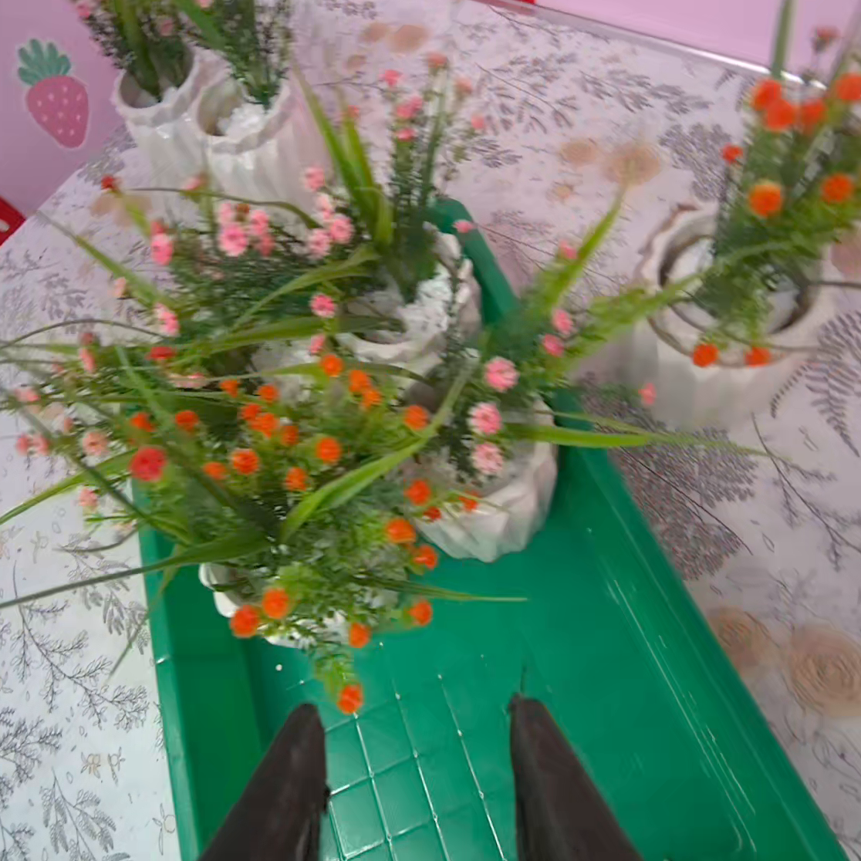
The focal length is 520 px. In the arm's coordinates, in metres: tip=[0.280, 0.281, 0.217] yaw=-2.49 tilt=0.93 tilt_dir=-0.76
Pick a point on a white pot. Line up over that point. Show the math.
White pot: at (717, 394)
Where the gripper would land: (493, 723)
Gap right in the picture ≈ 0.126 m
Gap up in the picture ≈ 0.142 m
Picture right, in the arm's axes = (cos(yaw), sin(yaw)) = (cos(-2.49), sin(-2.49)) = (-0.795, -0.606)
Picture up, in the arm's axes = (-sin(yaw), cos(yaw)) = (0.606, -0.795)
Move = gap right * picture right + gap up * picture up = 0.126 * (-0.795, -0.606) + 0.142 * (0.606, -0.795) = (-0.014, -0.189) m
Target = tip + move = (0.280, 0.281) + (-0.014, -0.189) = (0.266, 0.092) m
Distance to move = sqrt((-0.014)^2 + (-0.189)^2) = 0.190 m
Lined up to begin with (within 0.02 m)? 0.190 >= 0.02, so no
